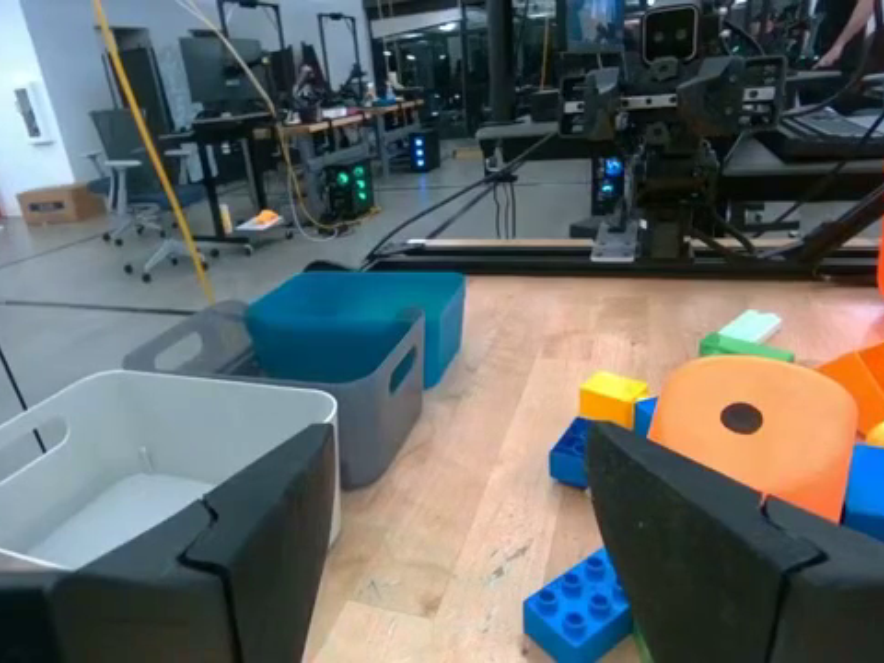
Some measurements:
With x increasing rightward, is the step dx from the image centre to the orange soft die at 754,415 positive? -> Yes
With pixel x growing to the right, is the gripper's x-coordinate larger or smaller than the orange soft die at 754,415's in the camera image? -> Smaller
